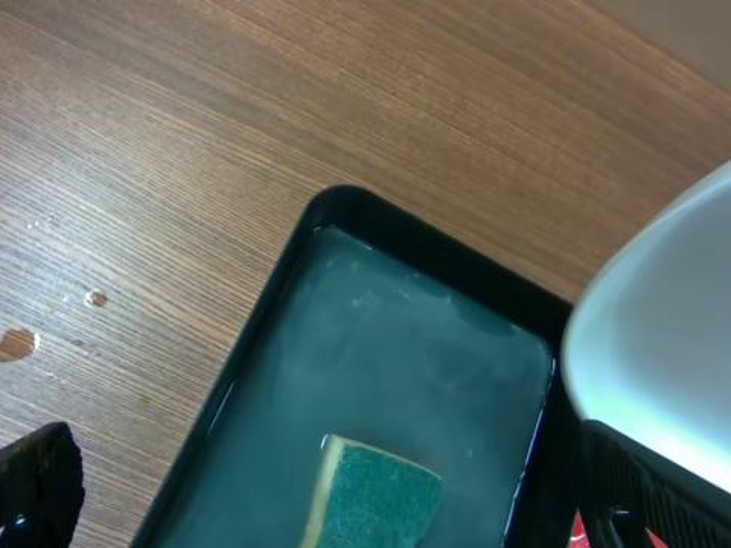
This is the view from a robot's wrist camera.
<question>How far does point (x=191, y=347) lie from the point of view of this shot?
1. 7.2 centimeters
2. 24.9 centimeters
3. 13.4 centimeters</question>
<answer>2</answer>
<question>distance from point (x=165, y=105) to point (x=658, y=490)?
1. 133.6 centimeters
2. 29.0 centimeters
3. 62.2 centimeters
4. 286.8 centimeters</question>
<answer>2</answer>
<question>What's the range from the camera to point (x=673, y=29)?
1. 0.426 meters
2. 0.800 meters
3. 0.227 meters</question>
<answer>1</answer>
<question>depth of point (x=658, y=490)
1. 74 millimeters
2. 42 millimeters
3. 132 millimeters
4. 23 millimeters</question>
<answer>1</answer>
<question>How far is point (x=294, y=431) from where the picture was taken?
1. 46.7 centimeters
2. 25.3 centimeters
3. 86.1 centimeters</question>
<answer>2</answer>
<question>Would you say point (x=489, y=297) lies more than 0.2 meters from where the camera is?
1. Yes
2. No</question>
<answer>1</answer>
